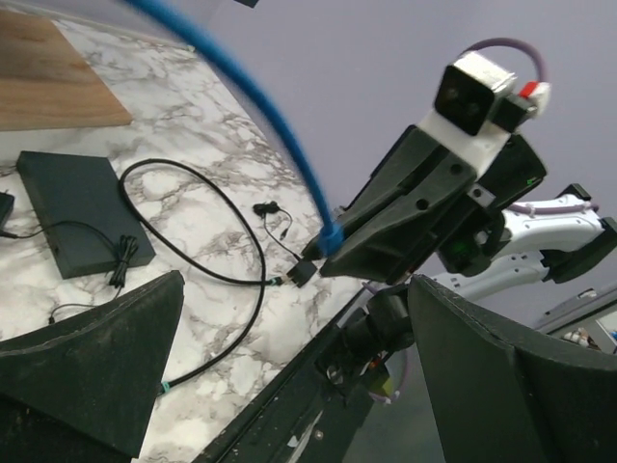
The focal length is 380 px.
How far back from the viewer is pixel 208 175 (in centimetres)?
67.4

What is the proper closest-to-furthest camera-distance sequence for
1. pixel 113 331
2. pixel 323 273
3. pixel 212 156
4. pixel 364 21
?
1. pixel 113 331
2. pixel 323 273
3. pixel 212 156
4. pixel 364 21

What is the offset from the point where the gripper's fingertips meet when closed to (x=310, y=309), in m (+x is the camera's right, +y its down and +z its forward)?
(0.006, 0.105, 0.492)

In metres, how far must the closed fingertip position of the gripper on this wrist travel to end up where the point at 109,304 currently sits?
0.066

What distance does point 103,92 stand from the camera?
1.955 feet

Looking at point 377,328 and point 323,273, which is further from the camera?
point 377,328

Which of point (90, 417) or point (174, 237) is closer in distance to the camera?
point (90, 417)

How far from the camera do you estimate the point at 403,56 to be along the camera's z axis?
0.772 m

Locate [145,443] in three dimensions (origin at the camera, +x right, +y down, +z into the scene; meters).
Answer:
(-0.157, 0.196, 0.354)

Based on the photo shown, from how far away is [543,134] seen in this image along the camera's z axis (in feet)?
2.308

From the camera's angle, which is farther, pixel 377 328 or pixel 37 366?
pixel 377 328

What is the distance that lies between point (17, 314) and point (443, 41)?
31.51 inches

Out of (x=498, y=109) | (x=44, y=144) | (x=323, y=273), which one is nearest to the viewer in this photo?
(x=323, y=273)

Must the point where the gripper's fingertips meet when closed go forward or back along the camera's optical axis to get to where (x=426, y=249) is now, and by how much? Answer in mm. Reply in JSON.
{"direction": "forward", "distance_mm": 122}

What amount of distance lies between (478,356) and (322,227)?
117 millimetres

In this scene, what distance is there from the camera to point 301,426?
1.588ft

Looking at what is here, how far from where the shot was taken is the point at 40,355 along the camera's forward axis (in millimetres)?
72

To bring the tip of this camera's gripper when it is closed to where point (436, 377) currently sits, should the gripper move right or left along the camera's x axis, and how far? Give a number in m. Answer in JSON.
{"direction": "right", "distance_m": 0.045}

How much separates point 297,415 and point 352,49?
2.369ft

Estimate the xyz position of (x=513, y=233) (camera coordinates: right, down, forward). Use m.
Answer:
(0.219, -0.002, 0.407)

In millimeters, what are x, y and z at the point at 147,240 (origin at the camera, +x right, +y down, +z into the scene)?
(-202, 6, 466)

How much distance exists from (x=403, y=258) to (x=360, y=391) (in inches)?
15.68

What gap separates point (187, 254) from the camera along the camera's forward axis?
1.740 ft

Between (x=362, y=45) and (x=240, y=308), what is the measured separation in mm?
610

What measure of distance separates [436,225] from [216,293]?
0.345 metres

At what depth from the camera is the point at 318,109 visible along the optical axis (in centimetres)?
87.9

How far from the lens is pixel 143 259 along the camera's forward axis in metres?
0.454
